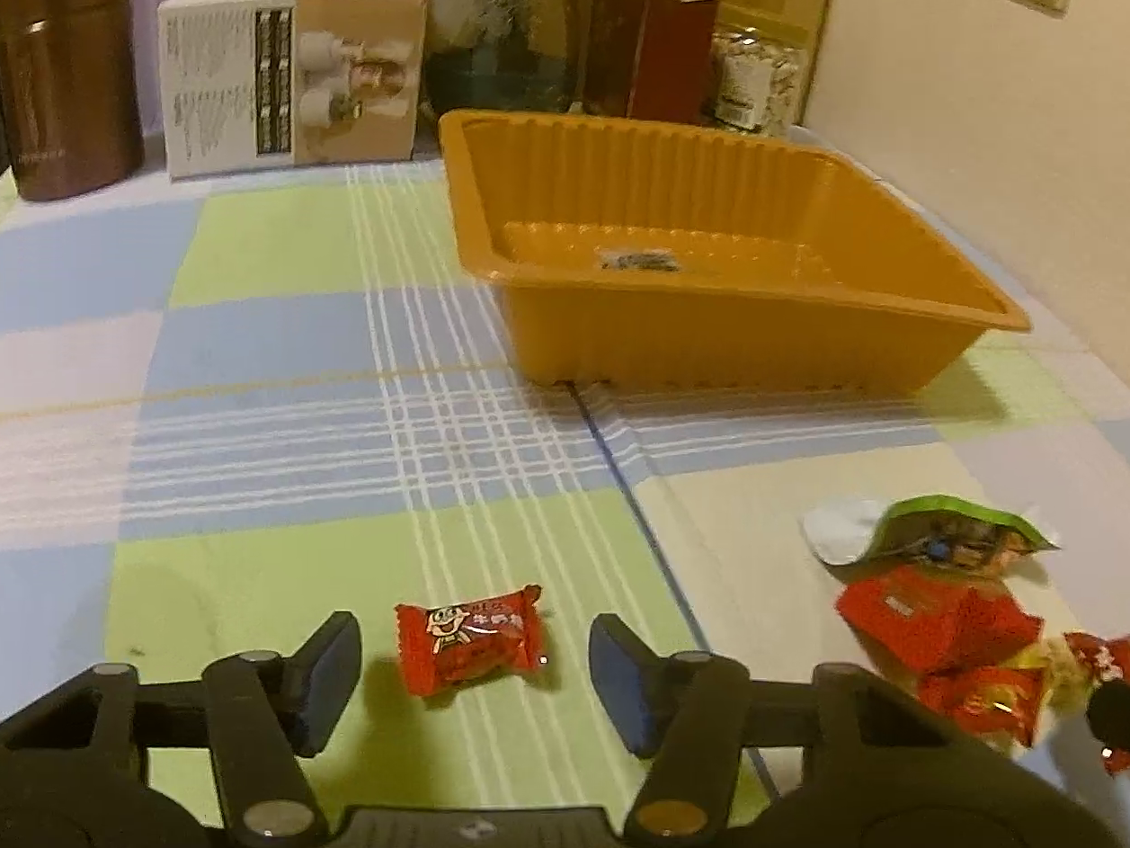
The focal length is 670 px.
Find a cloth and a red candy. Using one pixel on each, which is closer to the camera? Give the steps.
Cloth: at (223, 432), depth: about 23.9 cm
Red candy: at (468, 638), depth: about 16.9 cm
Compare the depths: 16.9 < 23.9
Closer: red candy
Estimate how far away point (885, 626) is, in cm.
17.1
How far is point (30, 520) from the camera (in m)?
0.199
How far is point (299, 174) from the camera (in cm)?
42.6
